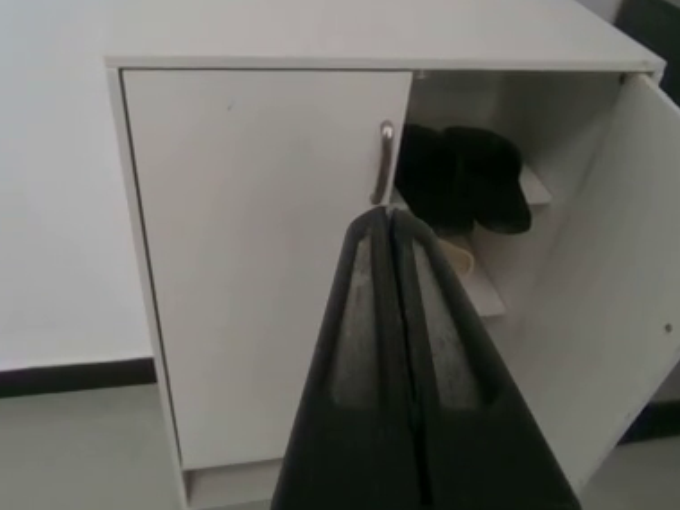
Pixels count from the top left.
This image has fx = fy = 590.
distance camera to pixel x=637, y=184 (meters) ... 0.58
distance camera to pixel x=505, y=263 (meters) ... 0.84
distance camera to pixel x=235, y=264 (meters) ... 0.58
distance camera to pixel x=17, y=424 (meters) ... 0.99
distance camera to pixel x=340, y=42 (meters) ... 0.49
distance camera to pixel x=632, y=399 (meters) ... 0.60
